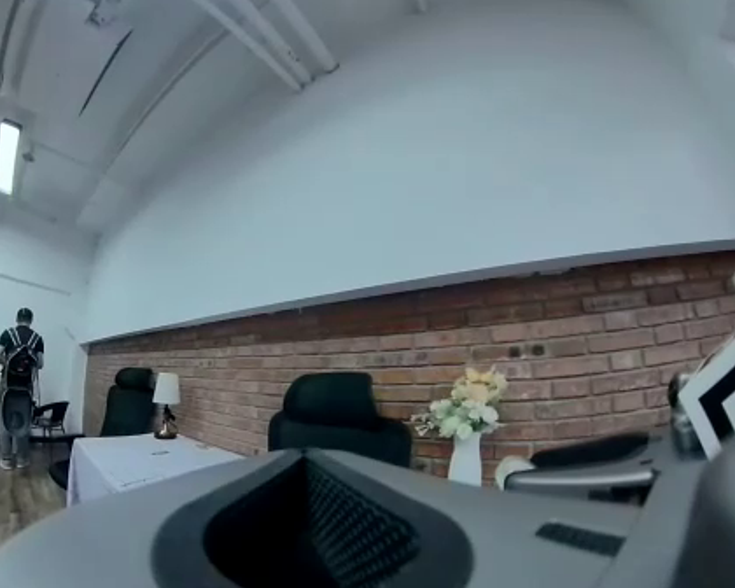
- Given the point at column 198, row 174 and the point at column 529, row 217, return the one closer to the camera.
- The point at column 529, row 217.
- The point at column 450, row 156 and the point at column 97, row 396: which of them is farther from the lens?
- The point at column 97, row 396.
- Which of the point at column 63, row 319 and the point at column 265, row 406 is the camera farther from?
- The point at column 63, row 319.
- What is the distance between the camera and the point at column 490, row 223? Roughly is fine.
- 78 cm.
